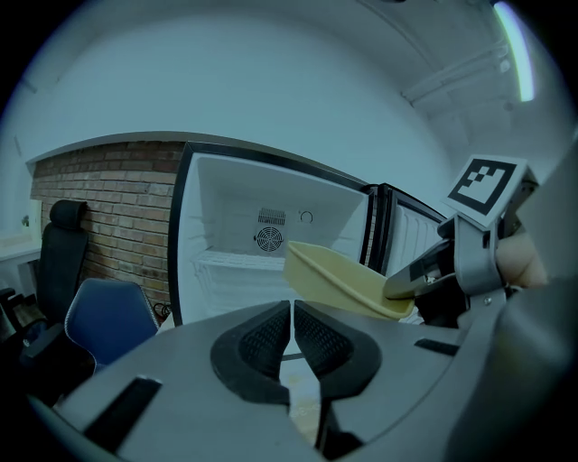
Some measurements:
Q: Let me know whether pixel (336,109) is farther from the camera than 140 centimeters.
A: No
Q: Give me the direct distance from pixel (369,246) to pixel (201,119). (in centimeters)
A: Around 76.7 centimeters
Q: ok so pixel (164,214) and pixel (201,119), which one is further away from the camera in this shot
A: Pixel (164,214)
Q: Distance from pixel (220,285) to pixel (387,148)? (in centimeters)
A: Around 126.0 centimeters
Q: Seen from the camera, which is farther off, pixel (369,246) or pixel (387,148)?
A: Pixel (387,148)
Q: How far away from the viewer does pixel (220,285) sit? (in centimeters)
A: Around 41.9 centimeters
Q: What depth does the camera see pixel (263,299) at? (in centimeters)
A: Around 46.6 centimeters
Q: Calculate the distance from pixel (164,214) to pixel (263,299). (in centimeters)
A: Around 60.5 centimeters
